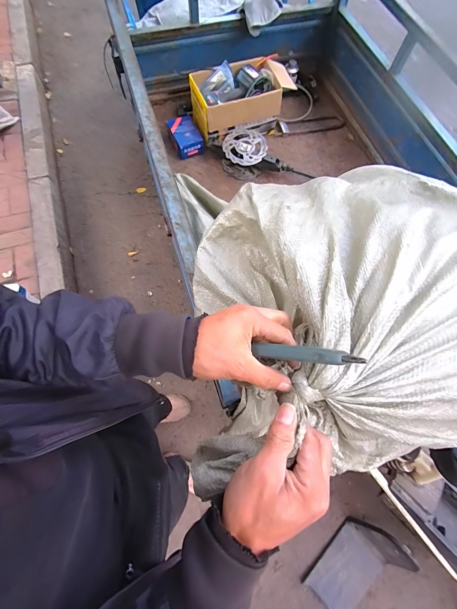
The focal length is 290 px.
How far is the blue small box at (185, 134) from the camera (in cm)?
121.6
